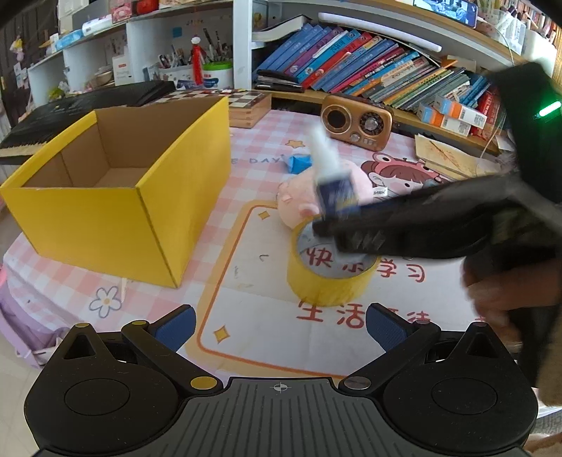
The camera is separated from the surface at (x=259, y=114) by 52.1 cm.
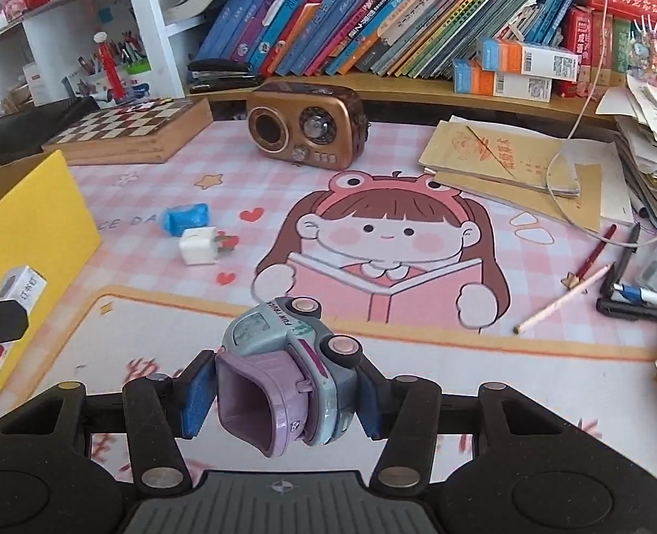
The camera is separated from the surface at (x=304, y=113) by 40.8 cm.
